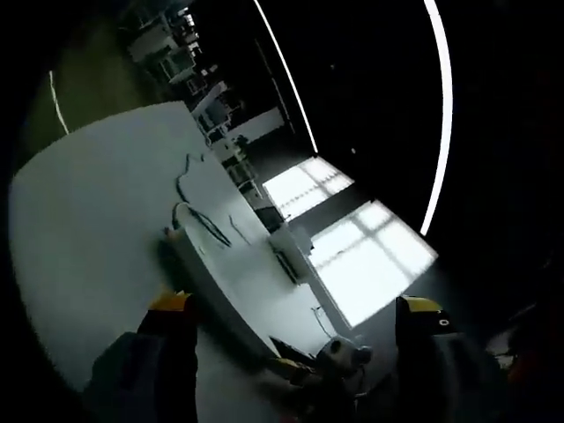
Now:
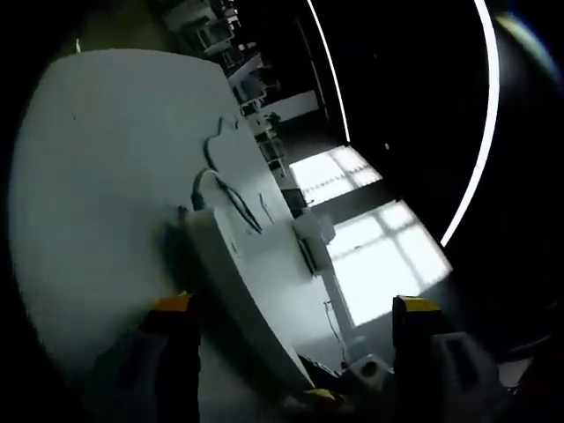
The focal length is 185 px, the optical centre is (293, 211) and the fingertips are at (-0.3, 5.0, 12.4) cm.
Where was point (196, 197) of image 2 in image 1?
[175, 223]
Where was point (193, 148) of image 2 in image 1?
[167, 185]
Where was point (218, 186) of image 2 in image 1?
[191, 213]
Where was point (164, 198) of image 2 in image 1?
[149, 220]
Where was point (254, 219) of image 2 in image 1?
[222, 235]
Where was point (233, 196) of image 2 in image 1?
[204, 219]
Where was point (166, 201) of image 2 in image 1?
[154, 222]
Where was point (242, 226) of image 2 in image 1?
[211, 240]
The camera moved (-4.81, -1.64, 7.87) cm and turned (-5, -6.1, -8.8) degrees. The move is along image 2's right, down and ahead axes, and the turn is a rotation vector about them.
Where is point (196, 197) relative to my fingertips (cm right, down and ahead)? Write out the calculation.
In image 1: (175, 223)
Lens distortion: too large to triangulate
Depth by eye ≈ 17.8 cm
Right of the camera ≈ -10.4 cm
Down from the camera ≈ -1.5 cm
Offset = (right, down, depth) - fingertips = (-10.4, -1.5, 17.8) - (-0.3, 5.0, 12.4) = (-10.1, -6.5, 5.4) cm
Is that point where the fingertips would close? no
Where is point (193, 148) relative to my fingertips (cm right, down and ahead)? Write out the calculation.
In image 1: (167, 185)
Lens distortion: too large to triangulate
Depth by eye ≈ 22.1 cm
Right of the camera ≈ -14.0 cm
Down from the camera ≈ -8.9 cm
Offset = (right, down, depth) - fingertips = (-14.0, -8.9, 22.1) - (-0.3, 5.0, 12.4) = (-13.7, -13.9, 9.7) cm
Is that point where the fingertips would close? no
